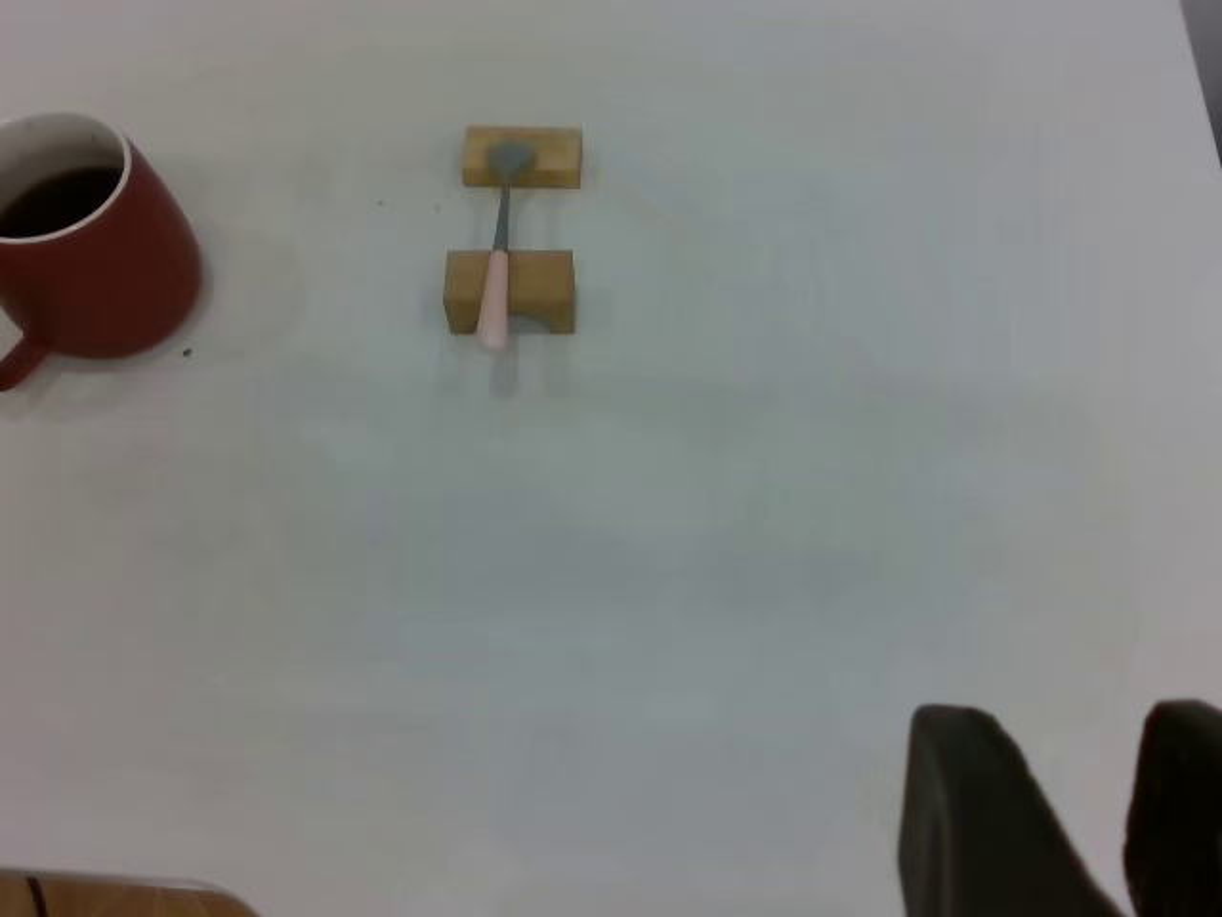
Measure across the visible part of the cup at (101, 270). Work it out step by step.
True size ~ 10.6 cm
Opposite edges: (101, 123), (101, 358)
Size in the image = 358 - 123 = 235 px
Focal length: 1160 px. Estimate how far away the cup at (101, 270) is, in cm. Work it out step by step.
Distance from the camera = focal length * true size / size in the image = 1160 * 10.6 / 235 = 52.3 cm
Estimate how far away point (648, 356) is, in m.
0.56
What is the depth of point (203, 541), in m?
0.51
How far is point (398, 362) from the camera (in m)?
0.56
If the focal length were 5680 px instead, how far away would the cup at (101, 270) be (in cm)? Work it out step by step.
Distance from the camera = focal length * true size / size in the image = 5680 * 10.6 / 235 = 256.2 cm
